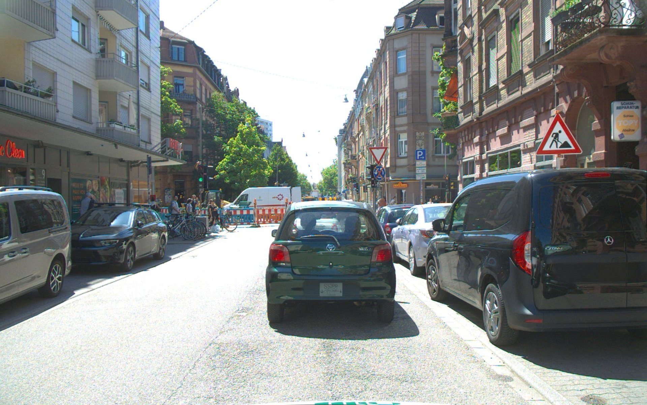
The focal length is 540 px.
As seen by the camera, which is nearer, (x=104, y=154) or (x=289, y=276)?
(x=289, y=276)

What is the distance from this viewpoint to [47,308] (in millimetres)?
8541

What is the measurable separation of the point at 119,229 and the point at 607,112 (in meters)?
11.4

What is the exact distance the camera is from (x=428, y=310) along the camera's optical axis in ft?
24.7

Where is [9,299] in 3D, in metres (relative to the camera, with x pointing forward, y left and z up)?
(7.82, 4.59, -1.37)

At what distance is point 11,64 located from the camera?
1743 cm

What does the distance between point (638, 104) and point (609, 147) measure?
1822 mm

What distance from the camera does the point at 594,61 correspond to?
11.3m

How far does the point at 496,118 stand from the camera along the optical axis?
20237 mm

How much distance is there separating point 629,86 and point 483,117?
1019cm

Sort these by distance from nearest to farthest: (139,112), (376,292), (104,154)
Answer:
(376,292) → (104,154) → (139,112)

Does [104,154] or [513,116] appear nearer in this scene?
[513,116]

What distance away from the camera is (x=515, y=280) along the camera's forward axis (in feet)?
18.6

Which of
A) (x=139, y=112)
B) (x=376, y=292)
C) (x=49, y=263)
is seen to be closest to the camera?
(x=376, y=292)

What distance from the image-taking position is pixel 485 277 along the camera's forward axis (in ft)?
21.1

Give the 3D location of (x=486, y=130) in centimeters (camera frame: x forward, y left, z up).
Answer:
(2156, -624, 260)

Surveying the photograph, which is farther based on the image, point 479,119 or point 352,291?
point 479,119

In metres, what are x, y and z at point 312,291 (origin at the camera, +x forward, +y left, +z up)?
(6.24, 0.19, -1.00)

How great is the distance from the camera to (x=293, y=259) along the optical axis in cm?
661

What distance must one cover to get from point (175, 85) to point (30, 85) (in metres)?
43.7

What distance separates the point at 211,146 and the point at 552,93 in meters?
47.0

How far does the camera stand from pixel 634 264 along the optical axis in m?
5.61

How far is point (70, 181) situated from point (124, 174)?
19.7 ft
